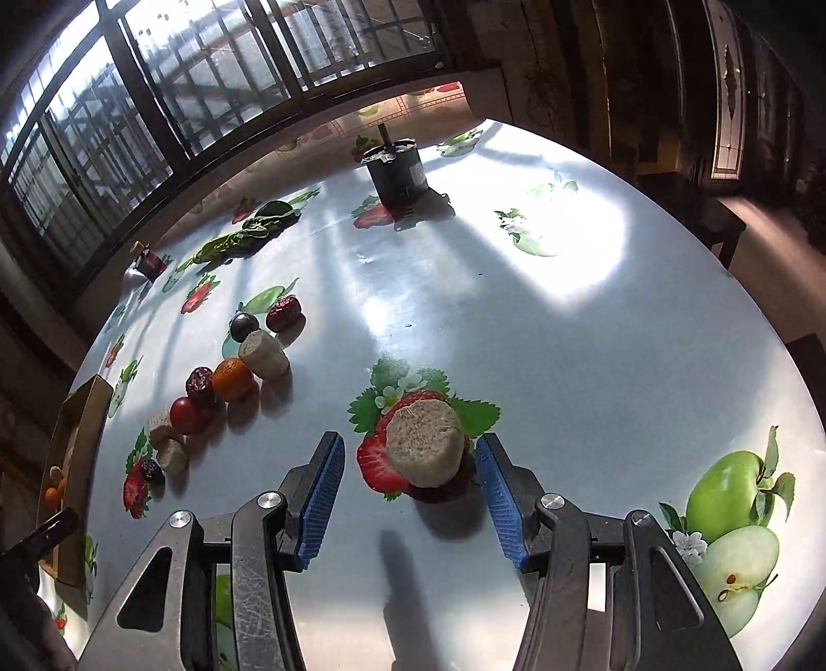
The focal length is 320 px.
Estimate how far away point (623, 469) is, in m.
0.111
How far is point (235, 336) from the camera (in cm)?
24.0
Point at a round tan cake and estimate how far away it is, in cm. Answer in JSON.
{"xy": [426, 441], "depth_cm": 12.1}
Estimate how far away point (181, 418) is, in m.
0.189
